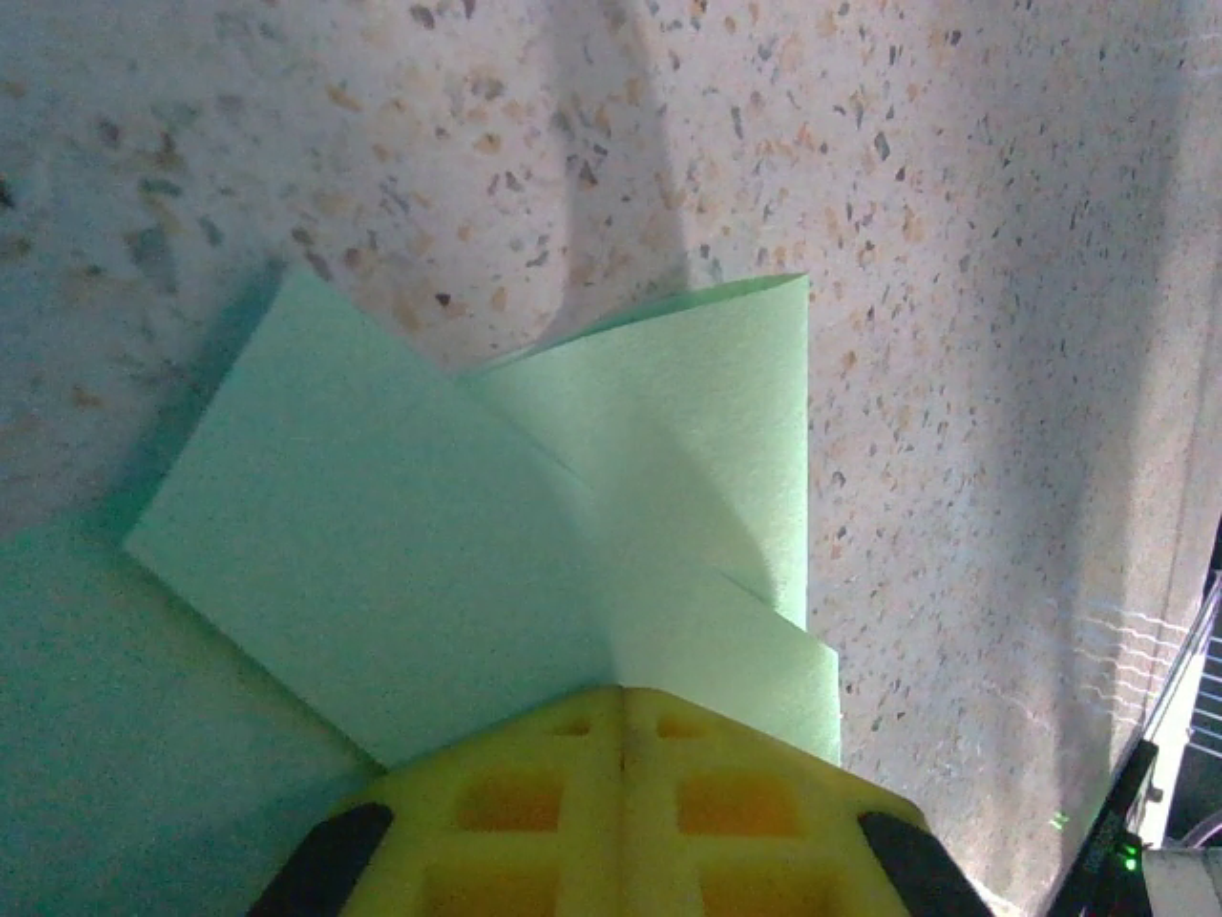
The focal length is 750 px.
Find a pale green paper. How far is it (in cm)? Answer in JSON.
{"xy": [379, 539], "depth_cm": 6.4}
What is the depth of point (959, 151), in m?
0.13
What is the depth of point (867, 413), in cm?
12.6
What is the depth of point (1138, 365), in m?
0.26
